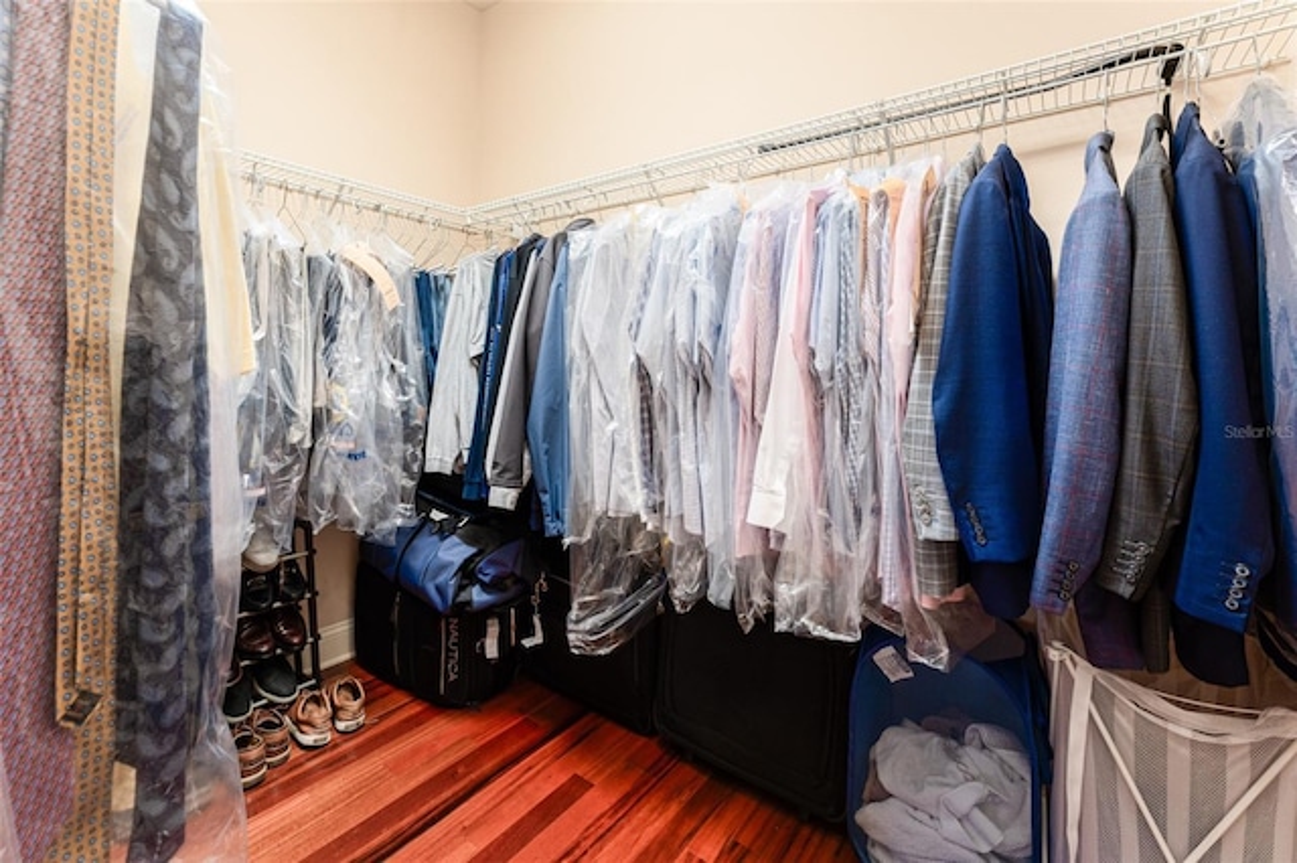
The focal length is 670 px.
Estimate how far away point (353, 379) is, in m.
1.755
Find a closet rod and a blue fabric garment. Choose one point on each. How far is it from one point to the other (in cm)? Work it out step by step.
Closet rod: pixel (347, 193), depth ≈ 205.4 cm
Blue fabric garment: pixel (1225, 416), depth ≈ 90.4 cm
Gap across the image ≈ 184.3 cm
Depth gap = 205.4 − 90.4 = 115.0 cm
Distance = √(gap across the image² + depth gap²) = √(184.3² + 115.0²) = 217.2 cm
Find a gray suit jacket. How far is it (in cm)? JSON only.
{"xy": [1148, 430], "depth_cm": 95.2}
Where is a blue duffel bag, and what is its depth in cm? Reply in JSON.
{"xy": [456, 564], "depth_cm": 181.4}
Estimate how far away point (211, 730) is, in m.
0.846
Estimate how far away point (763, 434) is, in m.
1.283
